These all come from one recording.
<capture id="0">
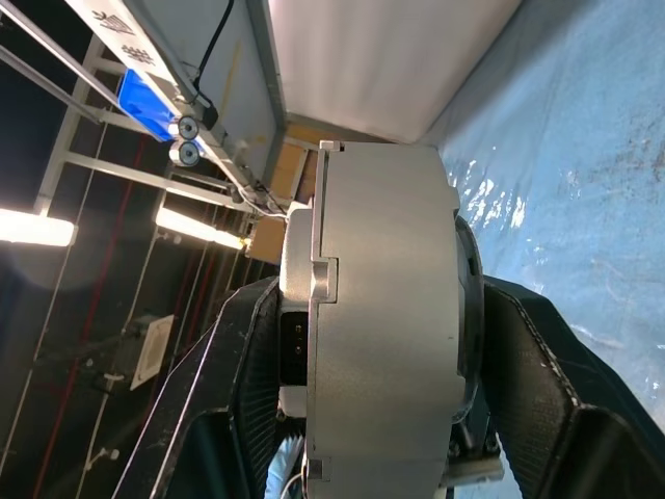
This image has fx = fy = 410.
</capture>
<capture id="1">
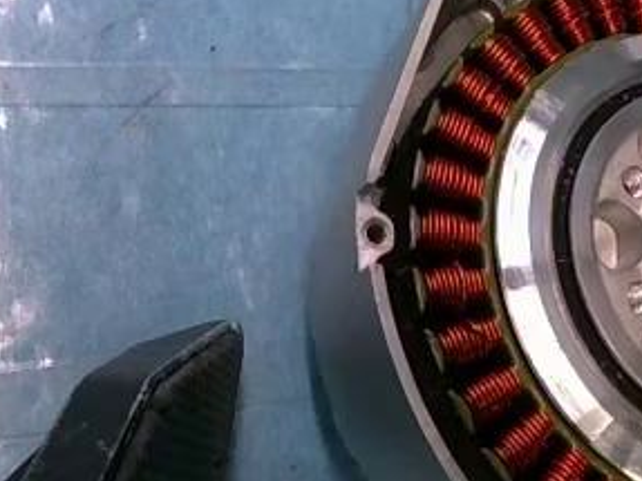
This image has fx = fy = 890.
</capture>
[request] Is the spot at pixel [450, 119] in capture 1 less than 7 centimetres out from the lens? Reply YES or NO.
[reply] NO
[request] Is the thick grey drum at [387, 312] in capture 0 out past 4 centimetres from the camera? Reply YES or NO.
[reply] YES
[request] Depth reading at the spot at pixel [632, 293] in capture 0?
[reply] About 24.8 centimetres
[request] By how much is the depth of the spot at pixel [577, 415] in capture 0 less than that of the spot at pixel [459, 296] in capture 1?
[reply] 3.5 centimetres
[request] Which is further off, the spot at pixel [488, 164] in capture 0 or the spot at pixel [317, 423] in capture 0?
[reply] The spot at pixel [488, 164] in capture 0
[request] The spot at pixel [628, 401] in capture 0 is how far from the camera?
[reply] About 5.9 centimetres
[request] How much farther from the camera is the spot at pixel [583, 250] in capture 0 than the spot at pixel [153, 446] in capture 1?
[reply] 23.5 centimetres
